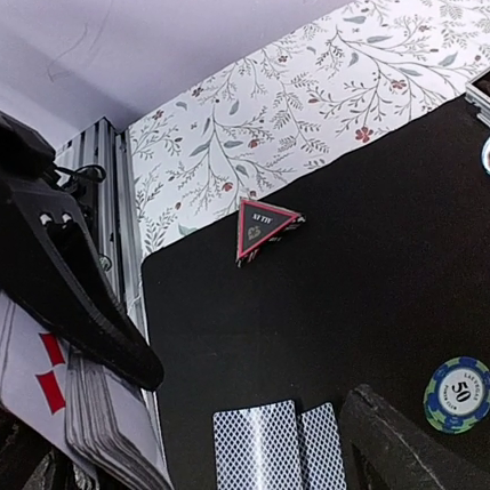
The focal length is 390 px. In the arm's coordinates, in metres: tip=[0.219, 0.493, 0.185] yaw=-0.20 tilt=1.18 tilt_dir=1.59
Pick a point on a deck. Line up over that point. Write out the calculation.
Deck: at (101, 410)
Where the gripper would land: (329, 442)
Error right in the picture ≈ -0.016 m
Error up in the picture ≈ -0.002 m
Picture right, in the arm's axes = (cos(yaw), sin(yaw)) = (cos(-0.20), sin(-0.20)) = (0.980, -0.199)
Picture up, in the arm's axes = (-sin(yaw), cos(yaw)) = (0.199, 0.980)
Move = error right × picture right + error up × picture up = -0.016 × (0.980, -0.199) + (-0.002) × (0.199, 0.980) = (-0.016, 0.001) m
Goal = tip + move = (0.219, 0.493) + (-0.016, 0.001) = (0.203, 0.494) m
Length of the move = √((-0.016)² + 0.001²) = 0.016 m
Lined up before the move (within 0.02 m)? 0.016 < 0.02, so yes
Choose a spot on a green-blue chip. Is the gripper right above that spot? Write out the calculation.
Green-blue chip: at (458, 394)
Where the gripper would land: (329, 442)
Error right in the picture ≈ 0.083 m
Error up in the picture ≈ 0.007 m
Picture right, in the arm's axes = (cos(yaw), sin(yaw)) = (cos(-0.20), sin(-0.20)) = (0.980, -0.199)
Picture up, in the arm's axes = (-sin(yaw), cos(yaw)) = (0.199, 0.980)
Move = error right × picture right + error up × picture up = 0.083 × (0.980, -0.199) + 0.007 × (0.199, 0.980) = (0.083, -0.010) m
Goal = tip + move = (0.219, 0.493) + (0.083, -0.010) = (0.302, 0.483) m
Length of the move = √(0.083² + (-0.010)²) = 0.084 m
Lined up (within 0.02 m)? 0.084 ≥ 0.02, so no
